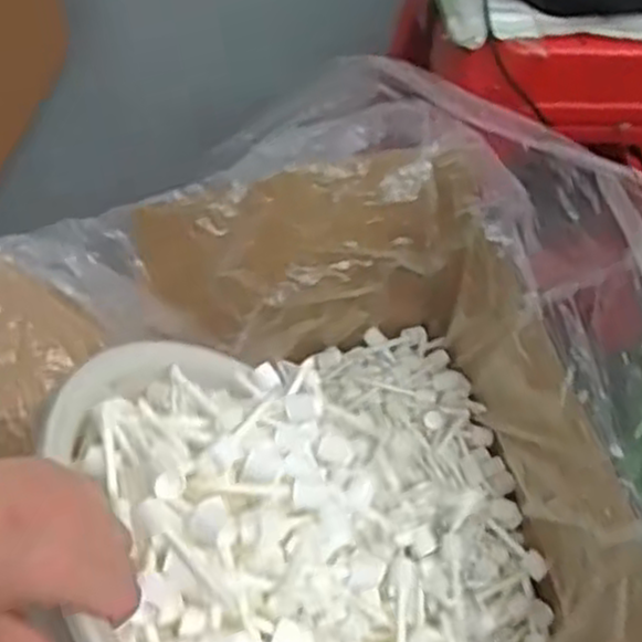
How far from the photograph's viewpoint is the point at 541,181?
0.714m

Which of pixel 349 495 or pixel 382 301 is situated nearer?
pixel 349 495

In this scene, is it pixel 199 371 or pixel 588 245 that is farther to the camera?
pixel 588 245

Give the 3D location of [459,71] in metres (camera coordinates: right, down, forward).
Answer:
(0.135, -0.244, 0.825)

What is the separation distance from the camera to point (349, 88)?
0.736 m

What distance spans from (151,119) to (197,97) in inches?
3.98

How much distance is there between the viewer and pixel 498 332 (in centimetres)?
68.7

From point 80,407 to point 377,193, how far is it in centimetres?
29.1

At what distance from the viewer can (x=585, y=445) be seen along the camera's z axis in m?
0.564

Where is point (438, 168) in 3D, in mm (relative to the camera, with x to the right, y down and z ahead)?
(97, -126, 700)

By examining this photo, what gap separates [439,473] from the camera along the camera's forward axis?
2.483 ft

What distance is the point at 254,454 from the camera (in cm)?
50.9

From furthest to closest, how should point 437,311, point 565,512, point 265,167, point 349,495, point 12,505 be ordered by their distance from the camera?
1. point 437,311
2. point 265,167
3. point 565,512
4. point 349,495
5. point 12,505

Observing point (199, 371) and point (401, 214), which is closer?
point (199, 371)

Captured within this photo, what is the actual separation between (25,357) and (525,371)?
14.44 inches

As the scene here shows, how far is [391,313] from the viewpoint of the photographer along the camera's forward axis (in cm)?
85.9

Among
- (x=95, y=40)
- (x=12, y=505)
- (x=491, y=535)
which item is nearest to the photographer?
(x=12, y=505)

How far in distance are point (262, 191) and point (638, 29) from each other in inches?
16.74

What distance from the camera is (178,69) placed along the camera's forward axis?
1.667m

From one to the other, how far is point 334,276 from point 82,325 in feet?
0.703

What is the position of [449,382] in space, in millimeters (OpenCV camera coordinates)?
(126, 61, 833)

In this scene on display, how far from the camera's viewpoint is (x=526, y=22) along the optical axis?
2.635 ft

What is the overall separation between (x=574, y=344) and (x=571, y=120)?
1.131 feet
